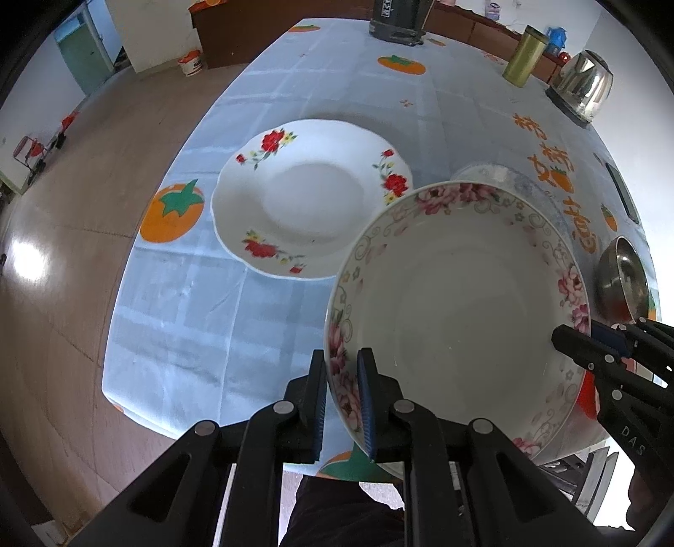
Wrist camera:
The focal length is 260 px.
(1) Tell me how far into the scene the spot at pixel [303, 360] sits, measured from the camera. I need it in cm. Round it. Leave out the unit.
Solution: 19
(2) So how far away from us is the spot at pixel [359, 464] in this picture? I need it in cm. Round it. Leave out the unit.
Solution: 17
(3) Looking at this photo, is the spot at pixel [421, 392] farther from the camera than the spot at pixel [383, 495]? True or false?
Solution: false
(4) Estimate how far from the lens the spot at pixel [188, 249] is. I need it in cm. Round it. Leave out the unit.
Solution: 22
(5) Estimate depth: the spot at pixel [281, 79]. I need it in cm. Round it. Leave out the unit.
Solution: 30
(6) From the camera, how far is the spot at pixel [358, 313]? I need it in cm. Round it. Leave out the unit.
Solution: 13
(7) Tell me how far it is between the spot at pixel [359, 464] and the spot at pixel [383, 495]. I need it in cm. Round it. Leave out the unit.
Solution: 97
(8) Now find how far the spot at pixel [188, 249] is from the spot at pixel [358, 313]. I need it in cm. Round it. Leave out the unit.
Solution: 18
